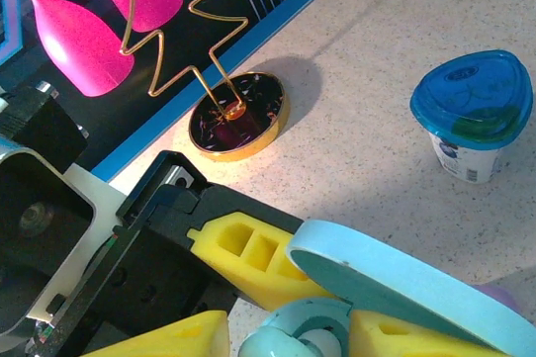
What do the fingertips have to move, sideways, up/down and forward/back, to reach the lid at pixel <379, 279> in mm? right: 17 millimeters; up: 24 millimeters; back: 10 millimeters
